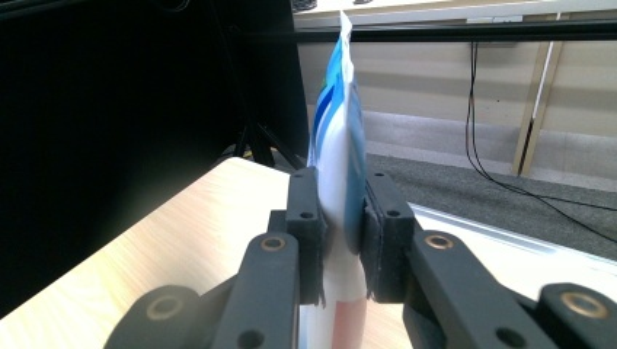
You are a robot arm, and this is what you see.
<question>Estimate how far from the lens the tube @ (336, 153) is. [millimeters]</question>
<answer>approx. 83 mm</answer>
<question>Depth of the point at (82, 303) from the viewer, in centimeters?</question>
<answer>approx. 45.8 cm</answer>
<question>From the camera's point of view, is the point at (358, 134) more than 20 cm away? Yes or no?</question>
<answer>no</answer>
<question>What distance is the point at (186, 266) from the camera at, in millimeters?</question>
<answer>approx. 473 mm</answer>
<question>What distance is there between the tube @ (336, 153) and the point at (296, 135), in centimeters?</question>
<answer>approx. 160.8 cm</answer>
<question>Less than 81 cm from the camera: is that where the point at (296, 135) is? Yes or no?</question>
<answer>no</answer>
